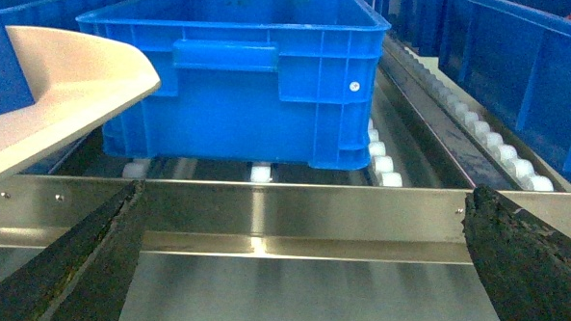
- What's the z-distance of the tray @ (62, 91) from the camera (inches)?
= 12.3
- Which way is the tray @ (62, 91) from the fingertips, left or right, and how far (inches)? Count right as positive.
= -7.1
